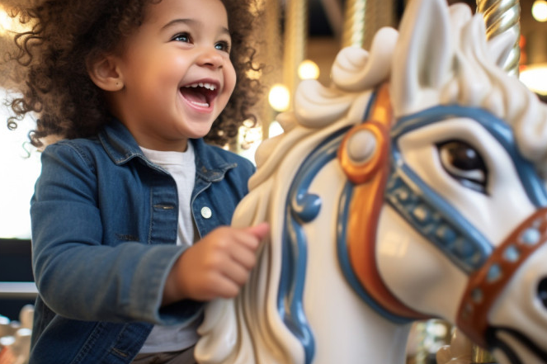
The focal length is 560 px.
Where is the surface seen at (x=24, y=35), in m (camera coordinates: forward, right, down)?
(0.98, -0.43, -0.26)

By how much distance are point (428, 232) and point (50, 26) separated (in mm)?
784

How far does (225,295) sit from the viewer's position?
1.65ft

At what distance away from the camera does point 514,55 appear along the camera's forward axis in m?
0.80

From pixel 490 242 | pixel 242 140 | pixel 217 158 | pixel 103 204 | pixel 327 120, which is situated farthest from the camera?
pixel 242 140

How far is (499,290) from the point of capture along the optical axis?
43 cm

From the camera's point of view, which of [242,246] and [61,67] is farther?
[61,67]

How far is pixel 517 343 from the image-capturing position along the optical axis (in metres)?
0.43

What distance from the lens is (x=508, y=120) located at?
0.47 m

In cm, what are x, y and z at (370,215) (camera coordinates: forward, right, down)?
(48, 8, 3)

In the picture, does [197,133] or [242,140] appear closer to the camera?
[197,133]

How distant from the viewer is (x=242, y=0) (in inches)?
45.3

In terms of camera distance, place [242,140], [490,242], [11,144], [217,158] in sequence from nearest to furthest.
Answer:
[490,242]
[217,158]
[11,144]
[242,140]

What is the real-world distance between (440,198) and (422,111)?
0.08 metres

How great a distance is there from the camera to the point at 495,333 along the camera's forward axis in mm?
446

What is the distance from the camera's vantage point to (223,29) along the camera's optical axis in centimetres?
86

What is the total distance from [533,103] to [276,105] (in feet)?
10.6

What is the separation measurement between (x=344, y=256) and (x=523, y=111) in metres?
0.19

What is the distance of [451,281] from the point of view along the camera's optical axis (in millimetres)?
456

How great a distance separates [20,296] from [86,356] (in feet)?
12.4

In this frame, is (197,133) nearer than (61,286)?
No

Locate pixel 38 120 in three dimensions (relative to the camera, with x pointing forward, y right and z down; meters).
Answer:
(1.03, -0.43, -0.11)

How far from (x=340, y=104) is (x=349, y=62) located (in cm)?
5
